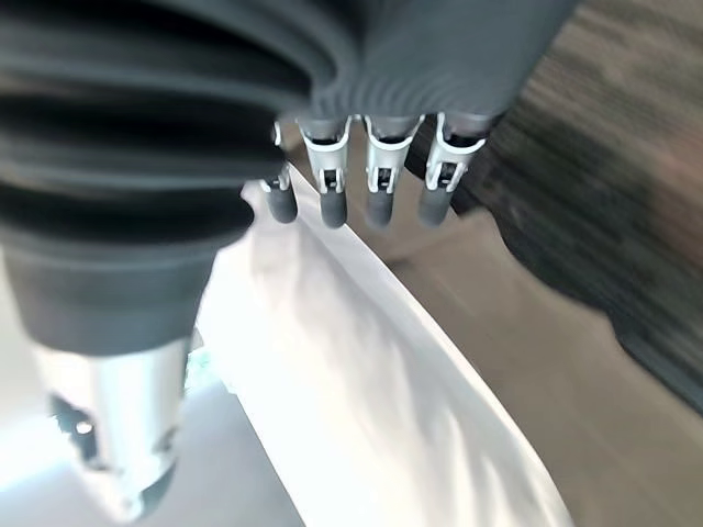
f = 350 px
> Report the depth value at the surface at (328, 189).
Around 16.5 centimetres.
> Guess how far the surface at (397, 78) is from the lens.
Roughly 7.2 centimetres.
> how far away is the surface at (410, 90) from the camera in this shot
It's about 7.7 centimetres away.
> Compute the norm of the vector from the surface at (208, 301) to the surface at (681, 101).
They're about 67.2 centimetres apart.
